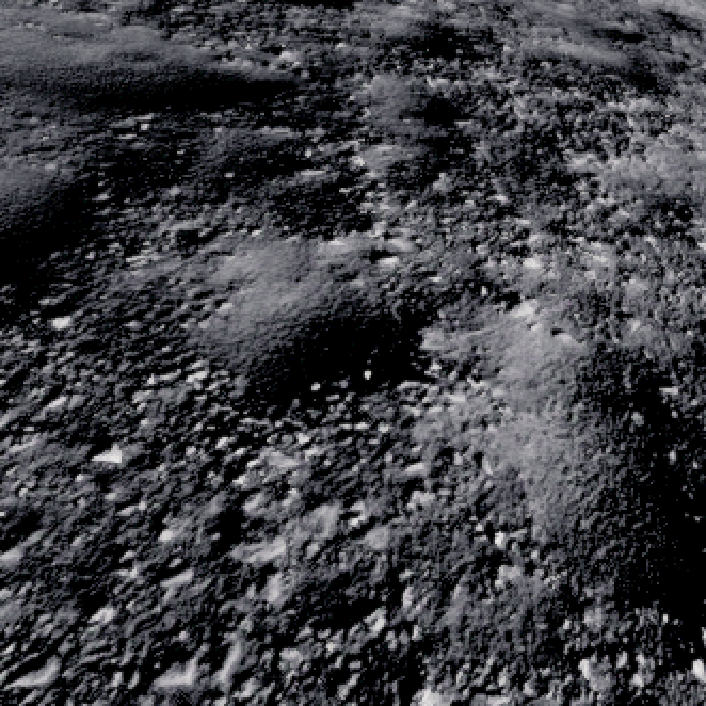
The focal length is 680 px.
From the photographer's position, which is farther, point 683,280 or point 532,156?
point 532,156

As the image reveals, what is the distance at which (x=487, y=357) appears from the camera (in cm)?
230

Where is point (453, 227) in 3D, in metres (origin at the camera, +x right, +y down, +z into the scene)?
(0.43, -0.55, 2.91)

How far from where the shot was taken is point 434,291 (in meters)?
2.52

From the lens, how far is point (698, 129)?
17.1ft

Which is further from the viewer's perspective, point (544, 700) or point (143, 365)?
point (143, 365)

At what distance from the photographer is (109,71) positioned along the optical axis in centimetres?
334

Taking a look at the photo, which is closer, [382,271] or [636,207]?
[382,271]

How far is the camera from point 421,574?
1.64 metres

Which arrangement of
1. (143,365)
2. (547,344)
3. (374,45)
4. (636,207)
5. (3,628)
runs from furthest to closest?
(374,45), (636,207), (547,344), (143,365), (3,628)

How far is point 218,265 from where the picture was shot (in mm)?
2339

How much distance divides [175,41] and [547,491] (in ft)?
10.9

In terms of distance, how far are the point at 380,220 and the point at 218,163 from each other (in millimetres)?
748

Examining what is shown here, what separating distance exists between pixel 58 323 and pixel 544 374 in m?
1.54

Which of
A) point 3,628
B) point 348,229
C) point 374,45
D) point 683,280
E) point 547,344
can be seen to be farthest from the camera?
point 374,45

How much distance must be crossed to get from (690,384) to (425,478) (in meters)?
1.23

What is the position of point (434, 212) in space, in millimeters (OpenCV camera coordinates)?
(354, -633, 2977)

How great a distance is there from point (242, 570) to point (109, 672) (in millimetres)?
324

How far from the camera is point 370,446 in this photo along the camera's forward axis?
189 centimetres

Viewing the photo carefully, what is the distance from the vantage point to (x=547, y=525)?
183 cm

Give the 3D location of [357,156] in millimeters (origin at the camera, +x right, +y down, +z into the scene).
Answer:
(17, -959, 3226)

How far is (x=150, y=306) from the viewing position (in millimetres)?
2106

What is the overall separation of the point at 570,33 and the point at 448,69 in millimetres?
2852
